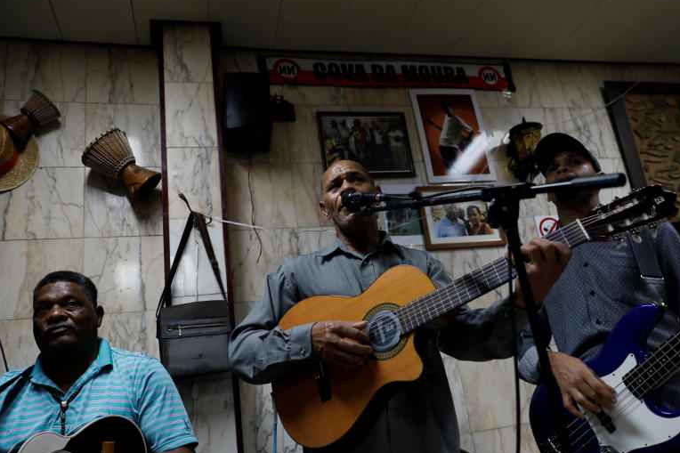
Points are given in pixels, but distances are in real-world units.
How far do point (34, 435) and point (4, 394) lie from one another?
0.42m

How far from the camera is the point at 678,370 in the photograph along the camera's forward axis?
1708 millimetres

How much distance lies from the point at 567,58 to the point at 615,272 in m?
3.10

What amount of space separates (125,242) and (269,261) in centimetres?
88

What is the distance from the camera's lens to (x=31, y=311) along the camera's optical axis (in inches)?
118

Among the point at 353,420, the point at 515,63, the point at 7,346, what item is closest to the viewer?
the point at 353,420

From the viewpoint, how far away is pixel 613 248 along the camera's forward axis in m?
1.98

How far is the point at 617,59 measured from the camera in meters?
4.51

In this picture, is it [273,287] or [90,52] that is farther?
[90,52]

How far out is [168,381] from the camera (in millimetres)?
2018

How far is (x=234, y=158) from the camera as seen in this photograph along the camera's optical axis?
11.7 ft

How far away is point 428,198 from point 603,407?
98 centimetres

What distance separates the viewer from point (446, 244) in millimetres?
3593

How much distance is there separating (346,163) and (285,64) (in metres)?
1.93

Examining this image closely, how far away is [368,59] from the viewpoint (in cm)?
411

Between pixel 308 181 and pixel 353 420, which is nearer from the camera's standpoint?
pixel 353 420

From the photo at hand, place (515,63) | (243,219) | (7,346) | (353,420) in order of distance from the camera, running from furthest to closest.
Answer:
1. (515,63)
2. (243,219)
3. (7,346)
4. (353,420)

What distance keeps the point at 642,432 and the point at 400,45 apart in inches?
128

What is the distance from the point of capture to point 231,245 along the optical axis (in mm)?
3351

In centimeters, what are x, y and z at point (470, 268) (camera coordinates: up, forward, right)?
(-29, 358, 90)

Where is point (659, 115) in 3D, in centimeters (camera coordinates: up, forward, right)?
(93, 432, 268)

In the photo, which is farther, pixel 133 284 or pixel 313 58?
pixel 313 58

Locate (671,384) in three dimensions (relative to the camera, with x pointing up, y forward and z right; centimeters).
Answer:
(-53, 171, 110)
